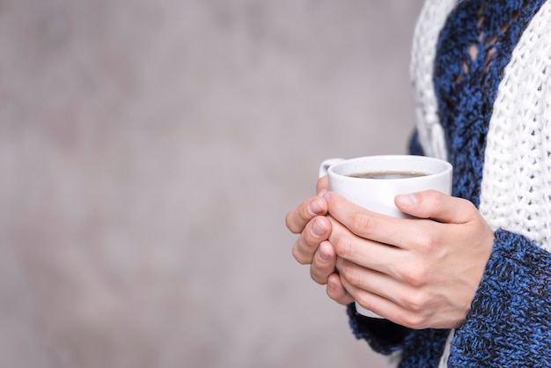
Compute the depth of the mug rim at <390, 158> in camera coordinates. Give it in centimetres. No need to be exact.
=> I'd say 71 cm.
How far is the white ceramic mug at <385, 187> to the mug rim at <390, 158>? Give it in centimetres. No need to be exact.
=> The distance is about 6 cm.
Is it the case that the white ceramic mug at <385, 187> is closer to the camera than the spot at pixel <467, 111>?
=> Yes
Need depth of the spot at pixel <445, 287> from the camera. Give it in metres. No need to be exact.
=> Around 0.67 m.
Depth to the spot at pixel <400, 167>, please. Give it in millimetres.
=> Maybe 706 mm.
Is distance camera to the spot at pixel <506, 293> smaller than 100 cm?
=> Yes
